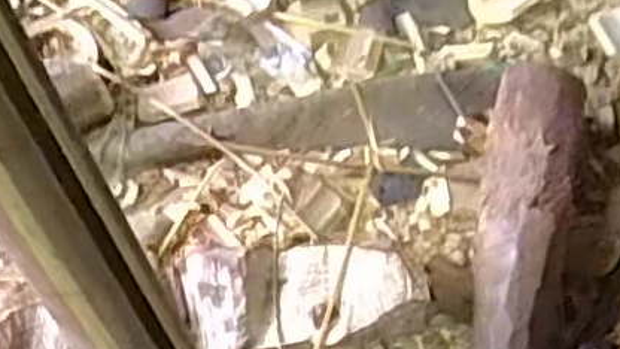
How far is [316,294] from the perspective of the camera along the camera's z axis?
62.5 centimetres

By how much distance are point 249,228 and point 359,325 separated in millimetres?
118

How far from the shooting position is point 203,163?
70.9 cm

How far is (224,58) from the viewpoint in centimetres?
73.9

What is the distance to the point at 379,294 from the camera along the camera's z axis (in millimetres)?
622

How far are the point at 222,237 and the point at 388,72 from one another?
19.6cm

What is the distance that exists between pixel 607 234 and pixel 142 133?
1.174 feet

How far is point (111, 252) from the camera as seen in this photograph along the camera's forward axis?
41.4cm

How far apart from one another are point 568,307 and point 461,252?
0.286 ft

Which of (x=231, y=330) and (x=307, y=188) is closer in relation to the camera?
(x=231, y=330)

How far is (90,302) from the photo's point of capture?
412 mm

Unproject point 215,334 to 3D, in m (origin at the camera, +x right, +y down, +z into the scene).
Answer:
(-0.064, 0.108, 0.612)

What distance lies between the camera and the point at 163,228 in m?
0.677

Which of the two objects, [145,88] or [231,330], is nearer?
[231,330]

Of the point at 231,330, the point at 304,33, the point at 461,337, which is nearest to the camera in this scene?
the point at 231,330

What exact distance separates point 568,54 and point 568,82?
0.110 metres

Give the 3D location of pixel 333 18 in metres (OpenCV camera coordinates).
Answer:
(0.019, -0.128, 0.767)

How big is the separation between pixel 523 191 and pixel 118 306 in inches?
13.35

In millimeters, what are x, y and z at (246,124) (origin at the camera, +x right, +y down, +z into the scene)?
(-48, -38, 696)

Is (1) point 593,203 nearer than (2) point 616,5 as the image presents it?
Yes

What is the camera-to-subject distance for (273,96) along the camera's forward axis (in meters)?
0.729

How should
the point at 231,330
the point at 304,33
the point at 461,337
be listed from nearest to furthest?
the point at 231,330 < the point at 461,337 < the point at 304,33

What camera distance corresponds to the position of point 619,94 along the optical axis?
2.583 ft
